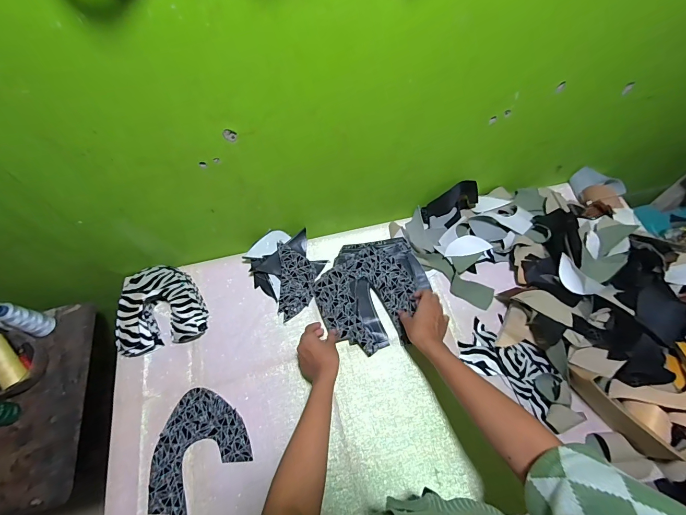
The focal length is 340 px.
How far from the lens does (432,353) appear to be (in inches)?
21.94

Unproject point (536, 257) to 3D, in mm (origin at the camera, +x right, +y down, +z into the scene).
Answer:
(402, -1, 710)

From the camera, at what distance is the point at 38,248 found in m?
0.690

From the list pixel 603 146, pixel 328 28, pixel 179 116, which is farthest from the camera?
pixel 603 146

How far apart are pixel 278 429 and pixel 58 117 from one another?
60.3cm

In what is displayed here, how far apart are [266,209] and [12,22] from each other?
43.1 centimetres

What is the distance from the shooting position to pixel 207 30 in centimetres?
40.1

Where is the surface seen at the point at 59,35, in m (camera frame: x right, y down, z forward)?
(-0.313, -0.245, 0.377)

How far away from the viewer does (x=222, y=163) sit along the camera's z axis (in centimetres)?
57.6

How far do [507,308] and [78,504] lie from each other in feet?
5.555

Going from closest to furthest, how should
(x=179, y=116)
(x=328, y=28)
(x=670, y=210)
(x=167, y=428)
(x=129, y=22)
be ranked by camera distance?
1. (x=129, y=22)
2. (x=328, y=28)
3. (x=179, y=116)
4. (x=167, y=428)
5. (x=670, y=210)

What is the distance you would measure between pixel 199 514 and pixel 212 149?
61.9cm

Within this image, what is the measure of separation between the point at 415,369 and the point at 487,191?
0.455 metres

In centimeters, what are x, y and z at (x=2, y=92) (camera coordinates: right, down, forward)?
(-41.4, -20.1, 41.5)

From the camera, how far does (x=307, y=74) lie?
0.495 m

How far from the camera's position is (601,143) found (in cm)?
75.7

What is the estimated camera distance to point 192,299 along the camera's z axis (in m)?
0.723

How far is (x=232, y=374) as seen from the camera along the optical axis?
0.698 meters

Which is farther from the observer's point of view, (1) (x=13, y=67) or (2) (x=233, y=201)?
(2) (x=233, y=201)

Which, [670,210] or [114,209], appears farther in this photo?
[670,210]

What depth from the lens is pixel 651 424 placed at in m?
0.551

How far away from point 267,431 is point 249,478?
7.8cm

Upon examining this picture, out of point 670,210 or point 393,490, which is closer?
point 393,490
